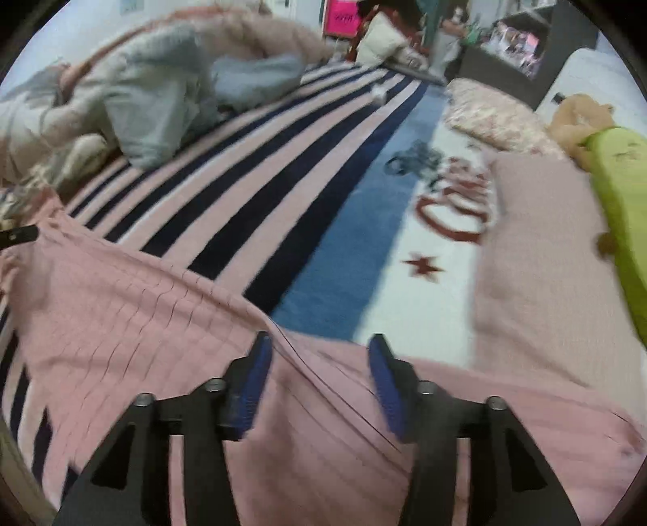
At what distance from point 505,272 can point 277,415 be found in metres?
0.232

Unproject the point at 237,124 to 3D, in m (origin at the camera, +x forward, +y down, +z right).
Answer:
(0.369, -0.268, -0.142)

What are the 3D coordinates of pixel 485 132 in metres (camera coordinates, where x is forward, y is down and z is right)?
(0.404, -0.325, 0.383)

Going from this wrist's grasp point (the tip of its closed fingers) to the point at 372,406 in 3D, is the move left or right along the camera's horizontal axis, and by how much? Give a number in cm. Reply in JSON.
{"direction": "right", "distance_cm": 3.0}

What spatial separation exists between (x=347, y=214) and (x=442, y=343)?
0.161 metres

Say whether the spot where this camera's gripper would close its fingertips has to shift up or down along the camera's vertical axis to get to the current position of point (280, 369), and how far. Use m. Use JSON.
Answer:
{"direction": "down", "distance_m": 0.020}

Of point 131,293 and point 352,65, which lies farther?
point 352,65

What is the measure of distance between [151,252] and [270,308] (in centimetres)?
14.1

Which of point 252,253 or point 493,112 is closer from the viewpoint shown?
point 252,253

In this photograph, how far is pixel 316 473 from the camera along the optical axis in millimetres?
110

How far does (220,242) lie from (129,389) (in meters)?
0.158

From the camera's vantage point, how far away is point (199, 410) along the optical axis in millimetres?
63

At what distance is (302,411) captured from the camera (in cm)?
12.9

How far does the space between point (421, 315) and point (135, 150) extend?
0.457 metres

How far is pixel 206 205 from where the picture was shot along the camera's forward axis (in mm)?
253

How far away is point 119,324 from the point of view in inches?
6.06

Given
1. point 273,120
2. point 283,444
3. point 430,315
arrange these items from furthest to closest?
point 273,120 → point 430,315 → point 283,444

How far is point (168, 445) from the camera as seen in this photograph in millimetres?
56

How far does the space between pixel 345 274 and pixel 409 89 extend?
77.2 cm

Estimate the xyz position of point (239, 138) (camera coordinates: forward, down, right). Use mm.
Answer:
(341, -219, -125)

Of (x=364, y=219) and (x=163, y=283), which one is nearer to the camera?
(x=163, y=283)

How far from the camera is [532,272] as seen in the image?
0.172 m

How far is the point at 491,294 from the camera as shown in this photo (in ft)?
0.623

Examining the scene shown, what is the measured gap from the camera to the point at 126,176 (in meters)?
0.279

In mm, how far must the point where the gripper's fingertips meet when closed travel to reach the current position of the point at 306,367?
22

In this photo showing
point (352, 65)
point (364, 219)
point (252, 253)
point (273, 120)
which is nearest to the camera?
point (252, 253)

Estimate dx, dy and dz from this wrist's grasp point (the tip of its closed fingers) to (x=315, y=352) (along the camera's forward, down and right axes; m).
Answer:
(0.022, 0.012, -0.003)
